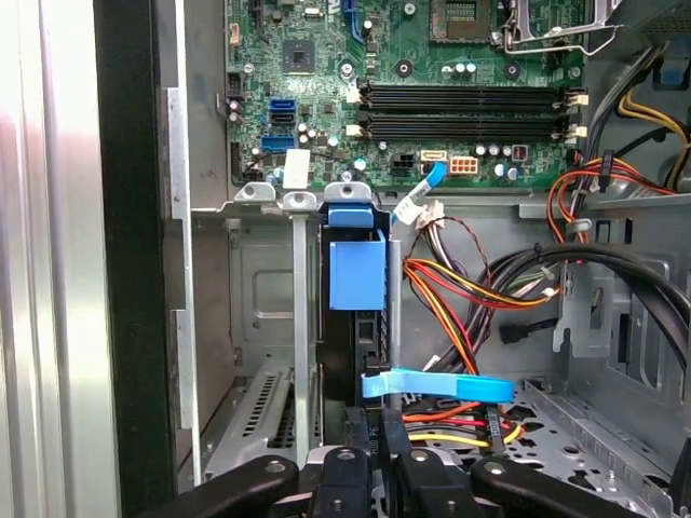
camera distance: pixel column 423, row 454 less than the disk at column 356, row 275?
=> yes
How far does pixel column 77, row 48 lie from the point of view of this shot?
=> Somewhere near 302 millimetres.
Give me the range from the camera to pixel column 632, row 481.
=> It's 199 millimetres away.
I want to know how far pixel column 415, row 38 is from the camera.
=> 289 millimetres or so.
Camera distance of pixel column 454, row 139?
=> Roughly 290 millimetres.
